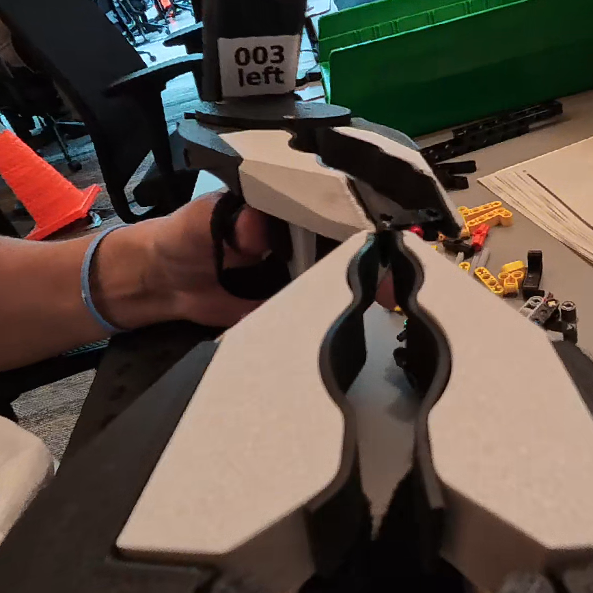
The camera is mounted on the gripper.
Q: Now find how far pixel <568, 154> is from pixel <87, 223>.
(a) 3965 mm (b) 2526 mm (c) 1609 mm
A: b
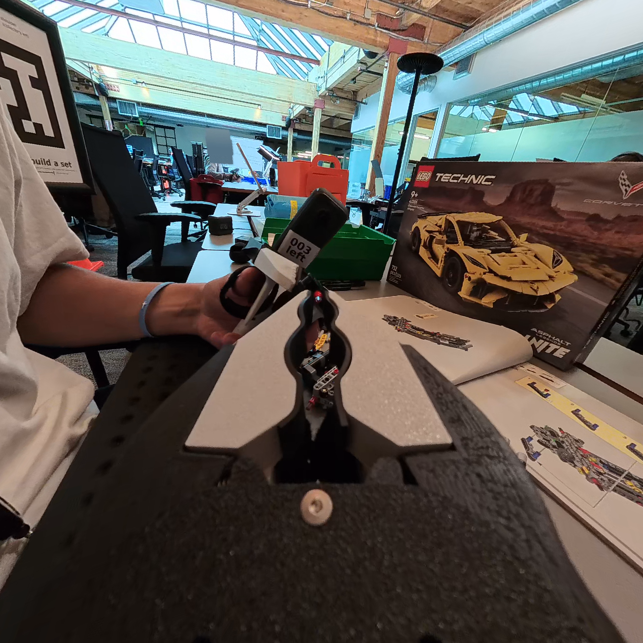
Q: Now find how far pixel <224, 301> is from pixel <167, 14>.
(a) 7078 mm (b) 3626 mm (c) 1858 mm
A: a
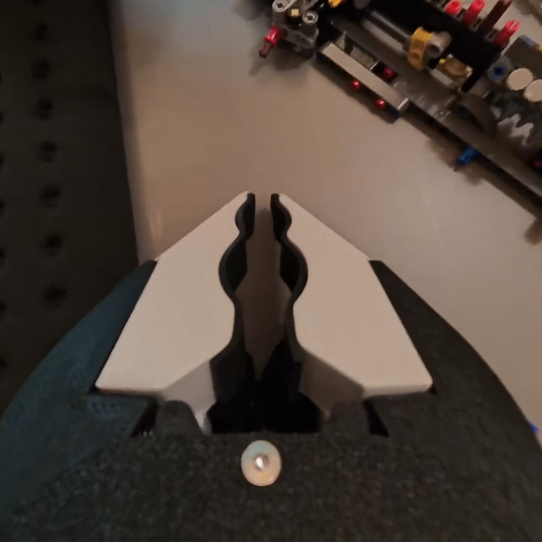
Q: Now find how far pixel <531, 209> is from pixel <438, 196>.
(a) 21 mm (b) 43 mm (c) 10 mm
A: b
